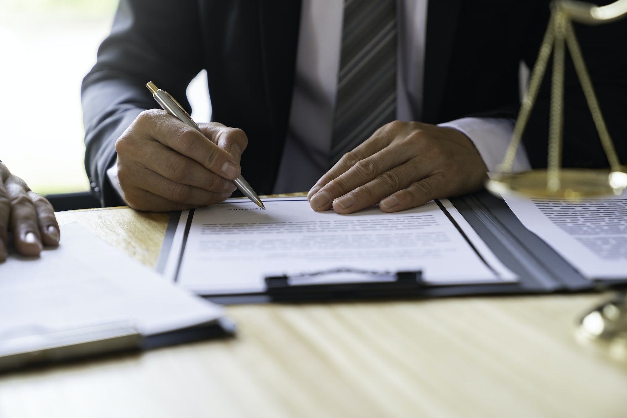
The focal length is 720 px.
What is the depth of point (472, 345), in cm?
35.9
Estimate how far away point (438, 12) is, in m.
0.709
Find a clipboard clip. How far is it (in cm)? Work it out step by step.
Pixel: (344, 288)
Edges: (266, 288), (422, 283)
Size in pixels = √((422 - 266)² + (288 - 283)²) = 156 px
Real size ≈ 8.7 cm
Distance = focal length × real size / size in pixels = 720 × 8.7 / 156 = 40.2 cm
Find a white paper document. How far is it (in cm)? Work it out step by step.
Pixel: (323, 245)
Edges: (173, 245), (514, 275)
Size in pixels = √((514 - 173)² + (275 - 245)²) = 342 px
Real size ≈ 21.7 cm
Distance = focal length × real size / size in pixels = 720 × 21.7 / 342 = 45.7 cm
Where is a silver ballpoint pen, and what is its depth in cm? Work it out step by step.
Pixel: (188, 120)
Edges: (148, 82), (264, 208)
Size in pixels = √((264 - 148)² + (208 - 82)²) = 171 px
Real size ≈ 13.2 cm
Distance = focal length × real size / size in pixels = 720 × 13.2 / 171 = 55.6 cm
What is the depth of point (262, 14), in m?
0.734
